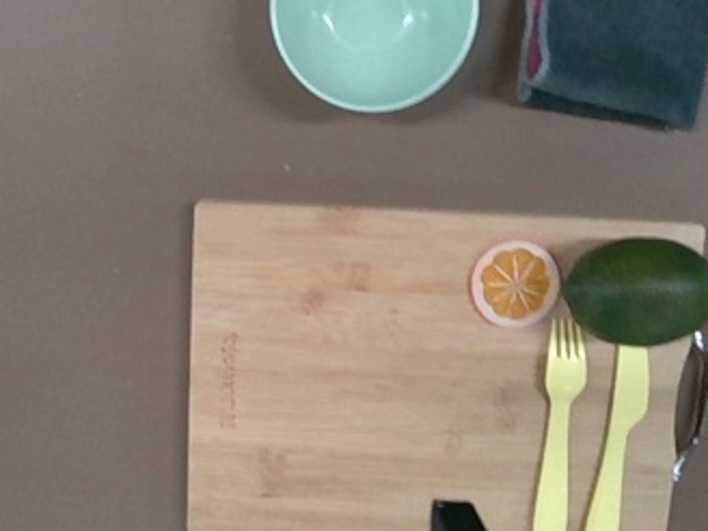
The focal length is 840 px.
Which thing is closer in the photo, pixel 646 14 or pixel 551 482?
pixel 646 14

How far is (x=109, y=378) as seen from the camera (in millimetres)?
578

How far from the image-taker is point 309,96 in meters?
0.55

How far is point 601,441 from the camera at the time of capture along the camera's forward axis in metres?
0.59

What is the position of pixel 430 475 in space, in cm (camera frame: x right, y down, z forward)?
(5.1, 14.4, 59.3)

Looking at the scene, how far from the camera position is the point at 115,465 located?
0.59 metres

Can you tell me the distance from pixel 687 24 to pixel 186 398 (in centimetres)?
40.6

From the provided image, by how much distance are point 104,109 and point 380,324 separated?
0.23 m

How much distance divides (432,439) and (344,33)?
0.28 meters

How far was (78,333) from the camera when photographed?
22.43 inches

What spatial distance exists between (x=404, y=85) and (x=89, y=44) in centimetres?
20.9

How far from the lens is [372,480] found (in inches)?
23.27

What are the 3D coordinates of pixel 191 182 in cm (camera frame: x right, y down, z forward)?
(-11.0, -5.6, 55.3)

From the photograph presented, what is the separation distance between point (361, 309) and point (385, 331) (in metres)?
0.02

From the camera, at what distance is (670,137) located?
0.56 m

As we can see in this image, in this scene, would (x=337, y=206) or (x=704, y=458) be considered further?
(x=704, y=458)

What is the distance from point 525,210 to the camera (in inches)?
22.41

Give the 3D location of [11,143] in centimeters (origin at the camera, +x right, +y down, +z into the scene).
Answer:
(-23.2, -8.3, 54.0)

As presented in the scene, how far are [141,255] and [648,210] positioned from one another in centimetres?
33.9

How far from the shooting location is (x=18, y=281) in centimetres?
56.0
